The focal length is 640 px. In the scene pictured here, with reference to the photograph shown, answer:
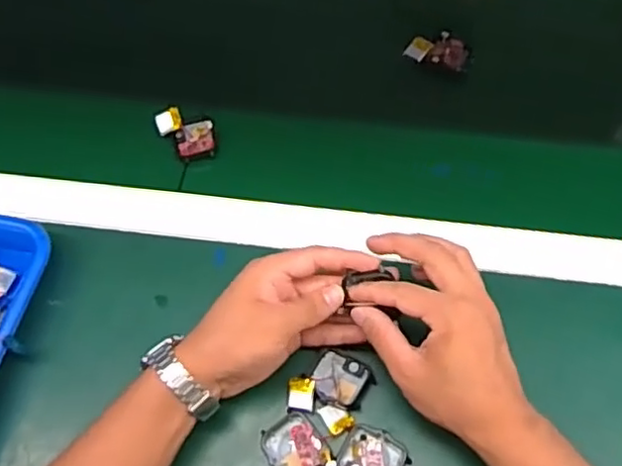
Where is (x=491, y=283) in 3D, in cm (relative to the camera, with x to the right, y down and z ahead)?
(14.3, 4.0, 49.8)

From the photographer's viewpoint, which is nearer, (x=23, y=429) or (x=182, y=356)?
(x=182, y=356)

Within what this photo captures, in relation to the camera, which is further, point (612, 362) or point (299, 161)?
point (299, 161)

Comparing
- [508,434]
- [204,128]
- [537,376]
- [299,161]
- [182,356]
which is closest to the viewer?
[508,434]

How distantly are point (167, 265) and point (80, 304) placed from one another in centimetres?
7.2

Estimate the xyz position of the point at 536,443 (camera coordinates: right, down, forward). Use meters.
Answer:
(0.135, 0.126, 0.373)

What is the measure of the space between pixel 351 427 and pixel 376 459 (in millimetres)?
29

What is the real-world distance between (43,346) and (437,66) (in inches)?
16.23

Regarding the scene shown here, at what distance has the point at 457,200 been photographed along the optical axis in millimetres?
627

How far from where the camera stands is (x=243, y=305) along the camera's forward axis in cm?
42.1

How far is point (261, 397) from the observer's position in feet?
1.498

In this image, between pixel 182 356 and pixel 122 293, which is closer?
pixel 182 356

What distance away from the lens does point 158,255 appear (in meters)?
0.516

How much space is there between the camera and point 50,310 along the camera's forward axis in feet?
1.647

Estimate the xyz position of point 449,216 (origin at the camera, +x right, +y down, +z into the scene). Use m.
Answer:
(0.138, -0.017, 0.634)

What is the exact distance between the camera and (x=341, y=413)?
0.450m

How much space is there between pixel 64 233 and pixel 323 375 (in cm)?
23.7

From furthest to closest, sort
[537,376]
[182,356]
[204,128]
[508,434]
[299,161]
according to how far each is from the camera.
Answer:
[299,161], [204,128], [537,376], [182,356], [508,434]

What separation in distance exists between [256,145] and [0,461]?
0.336 metres

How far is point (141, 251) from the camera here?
0.518 m

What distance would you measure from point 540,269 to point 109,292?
340mm

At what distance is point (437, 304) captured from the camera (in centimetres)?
39.5

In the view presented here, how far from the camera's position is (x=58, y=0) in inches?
34.87
